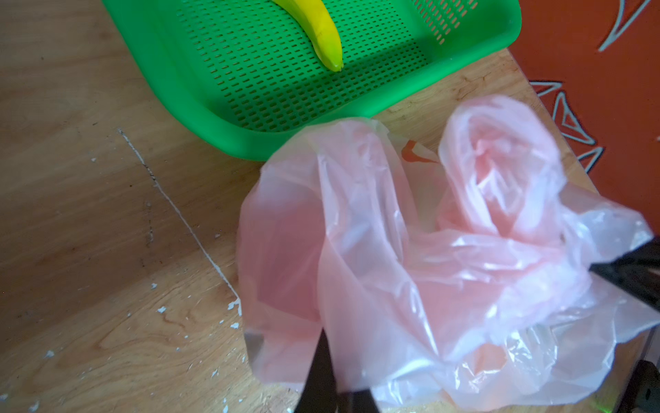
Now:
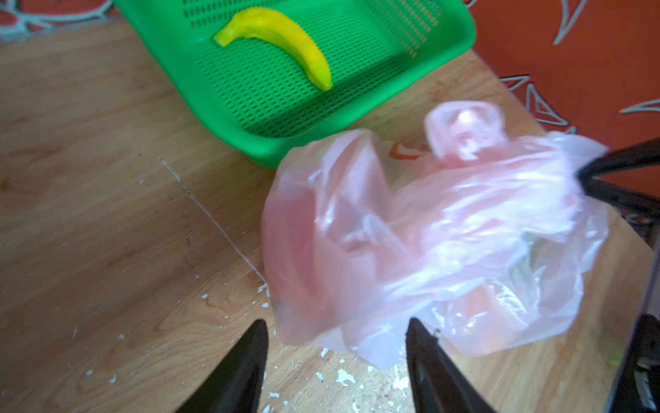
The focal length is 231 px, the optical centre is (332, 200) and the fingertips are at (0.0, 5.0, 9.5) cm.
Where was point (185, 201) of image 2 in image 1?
[148, 189]
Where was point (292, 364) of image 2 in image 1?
[260, 397]
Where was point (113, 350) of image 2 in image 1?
[38, 370]
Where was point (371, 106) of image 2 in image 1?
[389, 103]
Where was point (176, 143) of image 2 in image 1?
[143, 114]
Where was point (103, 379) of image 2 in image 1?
[22, 406]
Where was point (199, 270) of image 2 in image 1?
[158, 277]
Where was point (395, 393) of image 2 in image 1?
out of view
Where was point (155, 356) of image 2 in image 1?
[92, 380]
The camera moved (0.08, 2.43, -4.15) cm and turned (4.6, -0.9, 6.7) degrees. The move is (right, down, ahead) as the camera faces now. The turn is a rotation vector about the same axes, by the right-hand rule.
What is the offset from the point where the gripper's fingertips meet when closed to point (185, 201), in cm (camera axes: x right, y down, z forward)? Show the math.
In image 1: (148, 189)
Lens distortion: small
Without the rotation = (148, 189) rotated by (-4.6, 0.9, -6.7) degrees = (154, 229)
Parallax in x = 154 - 185 = -31 px
Pixels from centre = 154 - 332 = -178 px
Depth = (focal length * move right - pixels from centre * move ahead) / parallax = (231 * 0.08 - (-178) * (-4.15)) / (-31) = (18.48 - 738.7) / (-31) = -720.22 / (-31) = 23.2 cm
Right of the camera = (x - centre x) * depth / focal length = (185 - 332) * 23.2 / 231 = -14.8 cm
Down from the camera = (y - centre y) * depth / focal length = (201 - 200) * 23.2 / 231 = 0.1 cm
From the fingertips = (right, down, depth) - fingertips = (-14.8, 0.1, 23.2) - (0.0, 5.0, 9.5) = (-14.8, -4.9, 13.7) cm
Would the fingertips close on that exact spot? no
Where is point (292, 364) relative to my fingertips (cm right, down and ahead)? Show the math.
In image 1: (260, 397)
Lens distortion: small
Without the rotation = (260, 397) rotated by (-4.6, 0.9, -6.7) degrees = (285, 438)
Parallax in y = 438 - 364 = 74 px
Pixels from centre = 438 - 200 = 238 px
Depth = (focal length * move down - pixels from centre * move ahead) / parallax = (231 * 2.43 - 238 * (-4.15)) / 74 = (561.33 - (-987.7)) / 74 = 1549.03 / 74 = 20.9 cm
Right of the camera: about -3.7 cm
Down from the camera: about 13.9 cm
From the fingertips = (right, down, depth) - fingertips = (-3.7, 13.9, 20.9) - (0.0, 5.0, 9.5) = (-3.7, 8.9, 11.4) cm
Would the fingertips close on that exact spot? no
